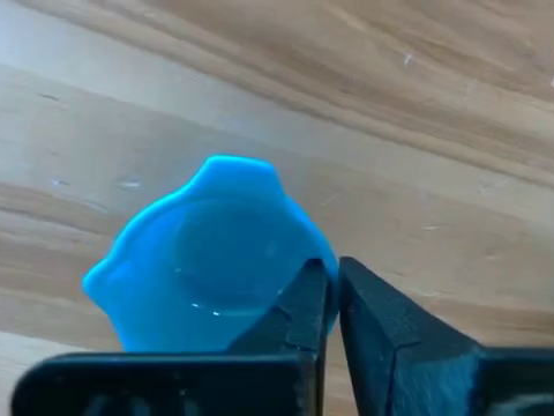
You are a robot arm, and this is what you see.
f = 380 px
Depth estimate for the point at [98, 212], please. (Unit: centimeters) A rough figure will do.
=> Estimated at 13 centimeters.
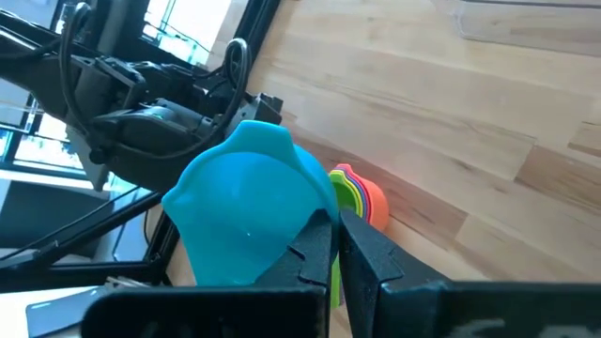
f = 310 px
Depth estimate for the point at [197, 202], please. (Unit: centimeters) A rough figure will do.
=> Estimated at 11 centimeters.
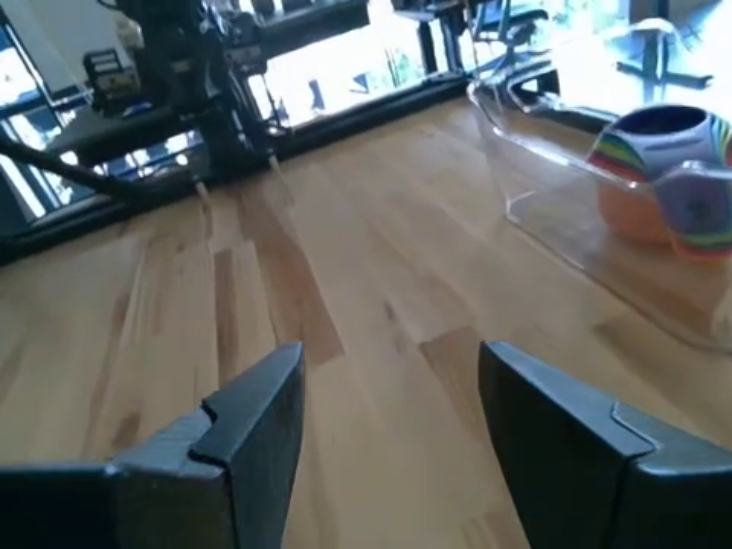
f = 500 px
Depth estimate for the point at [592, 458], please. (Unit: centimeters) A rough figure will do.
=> Estimated at 7 centimeters.
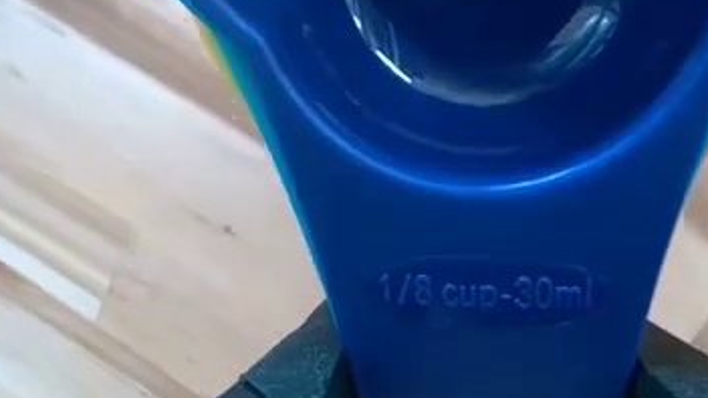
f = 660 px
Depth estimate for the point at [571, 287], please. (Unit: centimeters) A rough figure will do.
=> Estimated at 7 centimeters.
